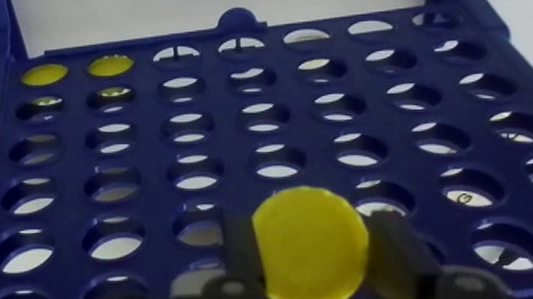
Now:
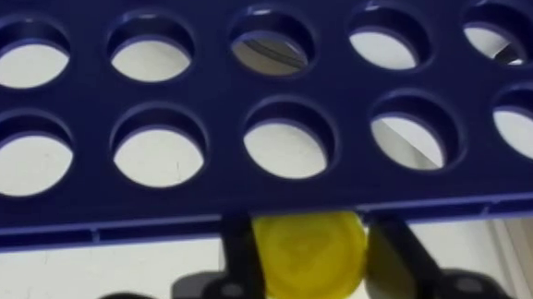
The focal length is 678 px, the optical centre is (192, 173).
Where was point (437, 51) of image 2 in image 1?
hidden
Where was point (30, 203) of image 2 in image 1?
out of view
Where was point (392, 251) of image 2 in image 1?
on the gripper
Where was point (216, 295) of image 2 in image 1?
on the gripper
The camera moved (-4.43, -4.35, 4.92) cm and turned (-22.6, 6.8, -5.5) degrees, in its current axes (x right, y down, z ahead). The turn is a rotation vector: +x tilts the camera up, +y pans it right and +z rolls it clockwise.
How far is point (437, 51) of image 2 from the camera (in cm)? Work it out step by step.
Same point in image 1: hidden, so can't triangulate
Depth by eye ≈ 18.6 cm
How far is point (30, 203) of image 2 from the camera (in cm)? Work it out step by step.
Same point in image 1: out of view, so can't triangulate
Depth by eye ≈ 16.2 cm
